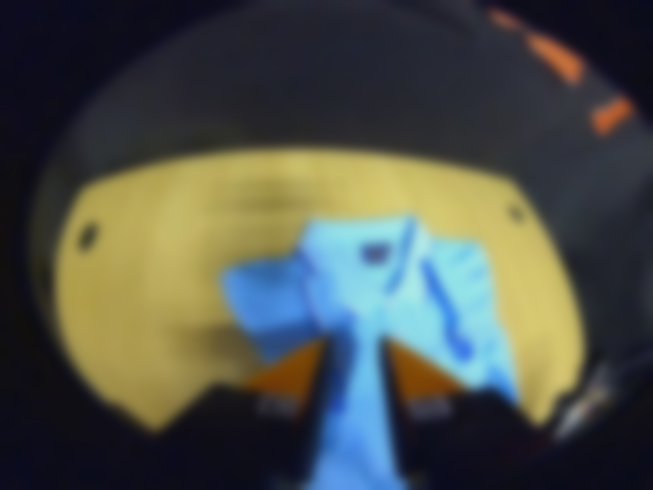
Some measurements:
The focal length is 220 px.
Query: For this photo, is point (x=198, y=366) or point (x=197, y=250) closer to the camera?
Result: Point (x=198, y=366).
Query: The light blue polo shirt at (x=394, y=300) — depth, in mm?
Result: 213 mm.
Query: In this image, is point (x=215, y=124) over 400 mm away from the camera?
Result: Nope.
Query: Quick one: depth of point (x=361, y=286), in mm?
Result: 216 mm.
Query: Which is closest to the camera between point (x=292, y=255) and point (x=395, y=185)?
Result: Point (x=292, y=255).
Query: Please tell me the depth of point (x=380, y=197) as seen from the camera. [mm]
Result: 299 mm.
